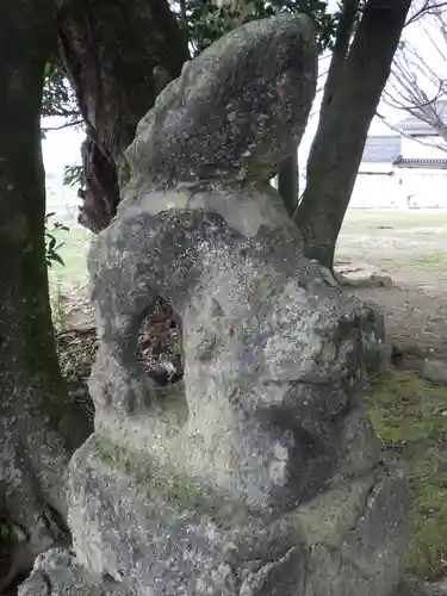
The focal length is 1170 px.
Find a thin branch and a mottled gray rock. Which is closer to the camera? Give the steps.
Thin branch: at (62, 125), depth ≈ 321.5 cm
Mottled gray rock: at (231, 107), depth ≈ 164.3 cm
Comparison: 164.3 < 321.5
Closer to the camera: mottled gray rock
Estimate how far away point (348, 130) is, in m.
2.719
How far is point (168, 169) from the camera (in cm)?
167.8
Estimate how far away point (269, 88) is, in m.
1.639
